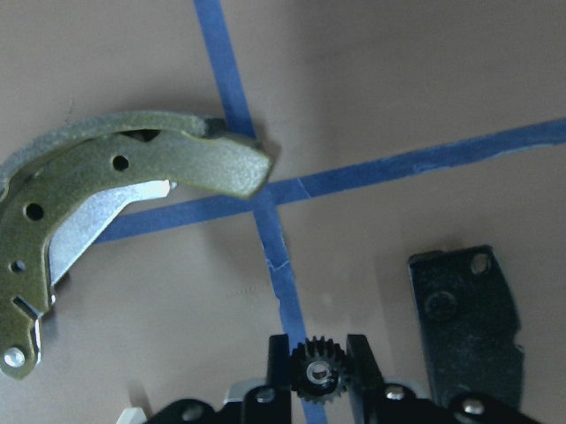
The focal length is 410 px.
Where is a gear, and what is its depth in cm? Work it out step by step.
Location: (319, 367)
Edge pixels: (320, 339), (320, 403)
Size in the image = 403 − 339 = 64 px
Actual size ≈ 2.2 cm
Depth = focal length × actual size / size in the image = 410 × 2.2 / 64 = 14.1 cm
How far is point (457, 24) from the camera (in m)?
0.156
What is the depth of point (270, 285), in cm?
18.4
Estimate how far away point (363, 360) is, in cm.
13.3
